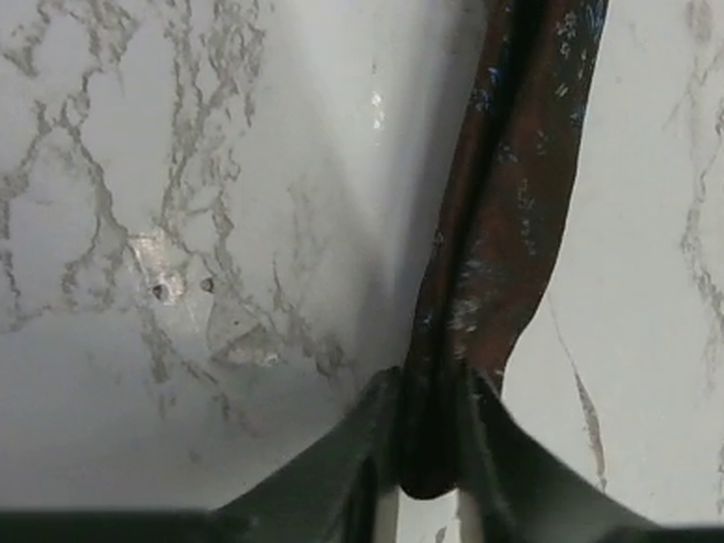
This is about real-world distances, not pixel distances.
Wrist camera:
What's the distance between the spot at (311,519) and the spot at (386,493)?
~4.3 cm
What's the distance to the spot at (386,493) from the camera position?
~11.7 cm
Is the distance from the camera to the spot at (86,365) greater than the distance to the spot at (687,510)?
no
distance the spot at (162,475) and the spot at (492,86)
~9.6 cm
